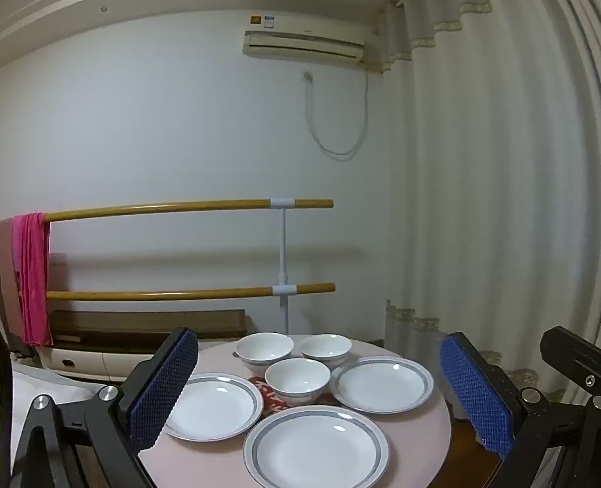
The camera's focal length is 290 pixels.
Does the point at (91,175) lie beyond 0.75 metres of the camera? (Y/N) Y
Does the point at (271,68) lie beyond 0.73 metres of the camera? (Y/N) Y
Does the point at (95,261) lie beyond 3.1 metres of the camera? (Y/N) N
